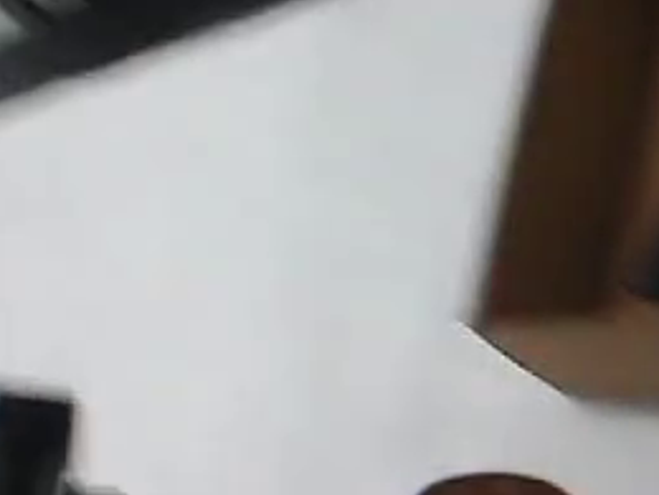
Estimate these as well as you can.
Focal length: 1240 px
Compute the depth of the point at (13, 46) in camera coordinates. 89.0 centimeters
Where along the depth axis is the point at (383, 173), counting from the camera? 50.7 centimeters
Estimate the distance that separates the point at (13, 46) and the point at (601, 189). 58.9 centimeters
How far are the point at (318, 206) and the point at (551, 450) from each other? 19.2 centimeters
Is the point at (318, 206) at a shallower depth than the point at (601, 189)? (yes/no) no
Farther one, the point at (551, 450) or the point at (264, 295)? the point at (264, 295)
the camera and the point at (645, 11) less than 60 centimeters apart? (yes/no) yes
